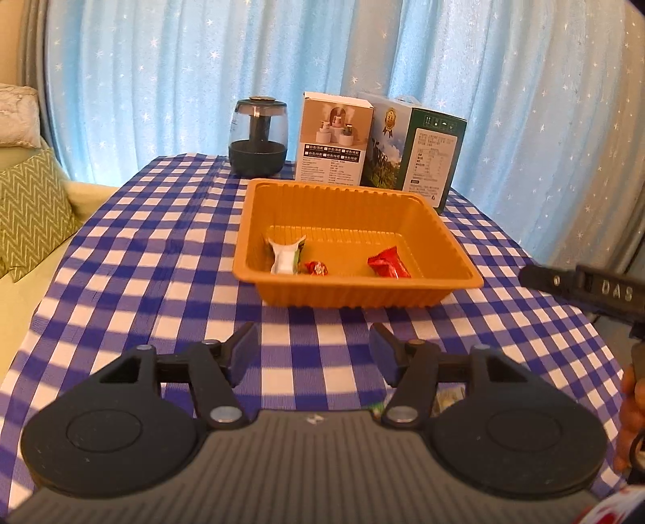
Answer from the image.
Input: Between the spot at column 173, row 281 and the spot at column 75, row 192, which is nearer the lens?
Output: the spot at column 173, row 281
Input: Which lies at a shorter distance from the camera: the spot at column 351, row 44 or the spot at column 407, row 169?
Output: the spot at column 407, row 169
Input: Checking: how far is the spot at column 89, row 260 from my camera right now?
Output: roughly 325 millimetres
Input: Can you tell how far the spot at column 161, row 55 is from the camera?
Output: roughly 712 millimetres
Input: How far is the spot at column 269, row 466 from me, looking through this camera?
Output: roughly 45 millimetres
